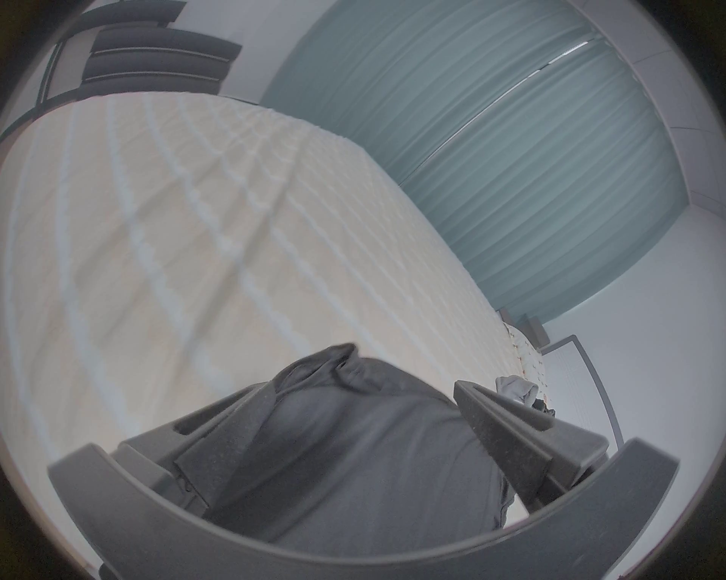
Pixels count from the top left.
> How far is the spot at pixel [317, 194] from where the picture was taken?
Estimated at 13.9 inches.
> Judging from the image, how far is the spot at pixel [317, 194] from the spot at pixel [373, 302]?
~9.3 inches
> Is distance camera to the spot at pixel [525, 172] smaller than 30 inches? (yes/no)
no
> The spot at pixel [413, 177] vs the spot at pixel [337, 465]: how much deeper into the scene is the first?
Roughly 45.0 inches farther from the camera.
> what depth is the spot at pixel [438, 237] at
That's 40.4 inches.
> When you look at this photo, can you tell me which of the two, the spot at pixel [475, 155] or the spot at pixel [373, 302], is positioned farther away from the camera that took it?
The spot at pixel [475, 155], I'd say.
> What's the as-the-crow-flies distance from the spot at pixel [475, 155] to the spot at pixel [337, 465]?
63.0 inches
